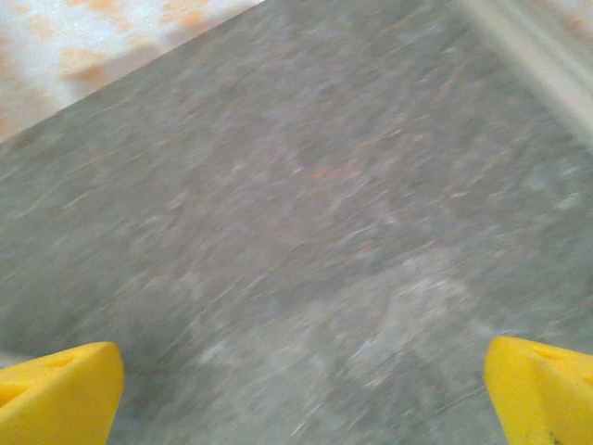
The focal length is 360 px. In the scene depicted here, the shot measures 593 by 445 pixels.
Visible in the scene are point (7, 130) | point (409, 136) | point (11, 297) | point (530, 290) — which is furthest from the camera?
point (7, 130)

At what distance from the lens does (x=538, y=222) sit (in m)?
0.280

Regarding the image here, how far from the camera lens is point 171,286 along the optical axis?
336 mm

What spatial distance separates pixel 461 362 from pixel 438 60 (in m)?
0.279

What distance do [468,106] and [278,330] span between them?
0.264 m

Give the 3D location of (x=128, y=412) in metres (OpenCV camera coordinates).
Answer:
(-0.145, 0.162, 0.303)

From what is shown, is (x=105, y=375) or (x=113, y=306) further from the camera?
(x=113, y=306)

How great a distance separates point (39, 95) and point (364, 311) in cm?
46.4

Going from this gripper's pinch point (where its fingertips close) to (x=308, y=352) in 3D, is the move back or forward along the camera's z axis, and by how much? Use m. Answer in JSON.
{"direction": "forward", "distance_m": 0.193}

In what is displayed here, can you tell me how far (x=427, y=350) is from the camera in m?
0.266

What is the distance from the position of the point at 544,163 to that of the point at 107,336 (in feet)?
1.355

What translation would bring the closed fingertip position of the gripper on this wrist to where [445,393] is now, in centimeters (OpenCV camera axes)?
(10.2, 8.8, 16.0)

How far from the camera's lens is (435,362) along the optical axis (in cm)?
26.2

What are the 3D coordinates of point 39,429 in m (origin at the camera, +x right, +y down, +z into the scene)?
(-0.048, 0.039, 0.067)

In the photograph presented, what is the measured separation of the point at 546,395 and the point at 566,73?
369mm

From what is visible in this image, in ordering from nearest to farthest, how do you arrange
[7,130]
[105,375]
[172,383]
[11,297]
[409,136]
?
[105,375], [172,383], [409,136], [11,297], [7,130]

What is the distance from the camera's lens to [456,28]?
367mm

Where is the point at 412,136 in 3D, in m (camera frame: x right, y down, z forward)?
(0.104, -0.076, 0.334)

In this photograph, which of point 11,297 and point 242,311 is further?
point 11,297

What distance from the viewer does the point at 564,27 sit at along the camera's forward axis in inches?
14.09

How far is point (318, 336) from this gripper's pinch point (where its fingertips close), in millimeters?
204

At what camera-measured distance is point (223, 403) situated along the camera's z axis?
287mm

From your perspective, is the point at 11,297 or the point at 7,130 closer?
the point at 11,297

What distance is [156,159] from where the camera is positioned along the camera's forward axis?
0.398 m

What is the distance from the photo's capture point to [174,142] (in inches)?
15.79

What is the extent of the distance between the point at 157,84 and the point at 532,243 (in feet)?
1.416

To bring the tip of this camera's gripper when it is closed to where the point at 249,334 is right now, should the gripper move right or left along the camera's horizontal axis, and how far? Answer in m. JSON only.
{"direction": "left", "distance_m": 0.043}
